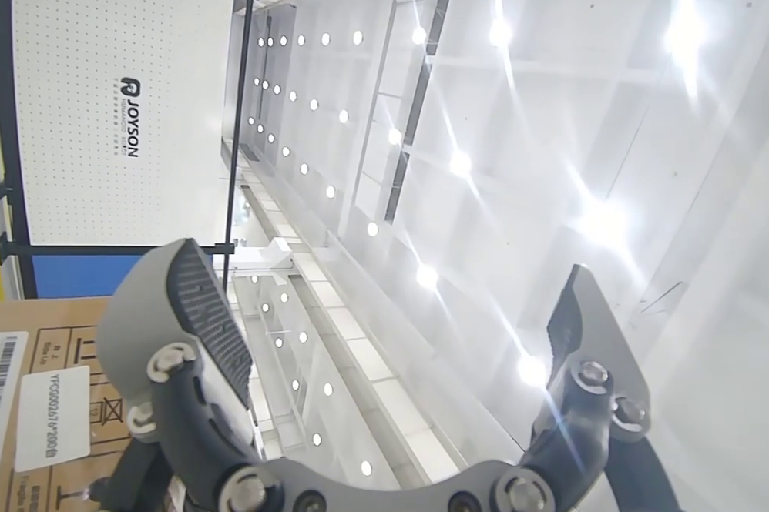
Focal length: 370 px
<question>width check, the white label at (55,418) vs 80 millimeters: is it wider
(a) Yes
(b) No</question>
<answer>(b)</answer>
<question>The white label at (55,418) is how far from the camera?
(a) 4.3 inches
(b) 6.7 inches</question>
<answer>(b)</answer>
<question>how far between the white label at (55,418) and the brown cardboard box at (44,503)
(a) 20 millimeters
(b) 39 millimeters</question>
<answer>(b)</answer>
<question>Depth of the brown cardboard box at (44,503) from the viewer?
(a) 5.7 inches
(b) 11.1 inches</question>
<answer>(a)</answer>
